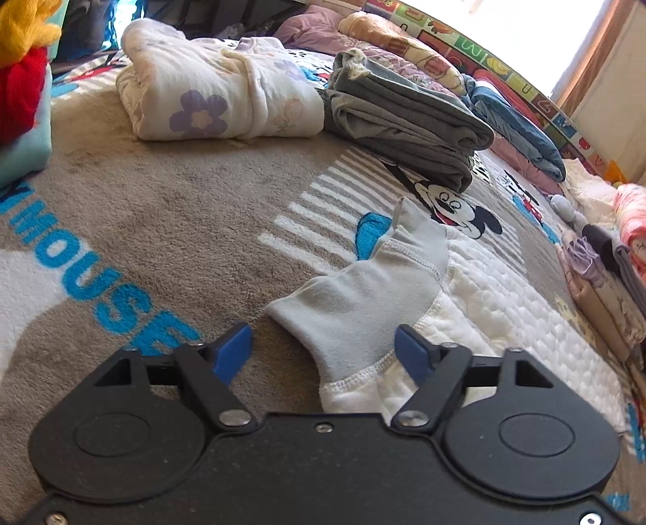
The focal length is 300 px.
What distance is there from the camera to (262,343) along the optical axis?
0.146m

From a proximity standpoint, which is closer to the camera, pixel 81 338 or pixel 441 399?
pixel 441 399

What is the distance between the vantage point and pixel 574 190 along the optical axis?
3.237 ft

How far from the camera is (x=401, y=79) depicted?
0.375m

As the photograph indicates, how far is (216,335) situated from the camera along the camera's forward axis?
0.139 meters

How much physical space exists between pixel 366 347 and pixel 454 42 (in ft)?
5.372

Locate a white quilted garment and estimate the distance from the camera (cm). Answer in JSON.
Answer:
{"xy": [497, 307], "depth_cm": 21.1}

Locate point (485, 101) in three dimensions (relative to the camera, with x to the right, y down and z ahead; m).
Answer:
(0.636, -0.626, 0.945)

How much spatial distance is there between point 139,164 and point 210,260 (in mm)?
108

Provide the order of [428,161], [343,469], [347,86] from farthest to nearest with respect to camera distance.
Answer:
[428,161] > [347,86] > [343,469]

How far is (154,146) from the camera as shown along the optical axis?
0.211 metres

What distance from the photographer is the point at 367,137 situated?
367mm

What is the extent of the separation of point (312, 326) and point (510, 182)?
0.824 meters

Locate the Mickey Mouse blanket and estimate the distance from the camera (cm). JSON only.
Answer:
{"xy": [162, 210], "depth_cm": 17.3}

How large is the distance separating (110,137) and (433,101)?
0.383 metres

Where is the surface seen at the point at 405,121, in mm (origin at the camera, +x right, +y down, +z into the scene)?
(104, -179, 350)

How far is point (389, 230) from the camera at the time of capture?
0.241 m

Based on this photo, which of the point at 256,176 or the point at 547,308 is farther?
the point at 547,308

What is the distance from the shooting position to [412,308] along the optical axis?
0.183 meters
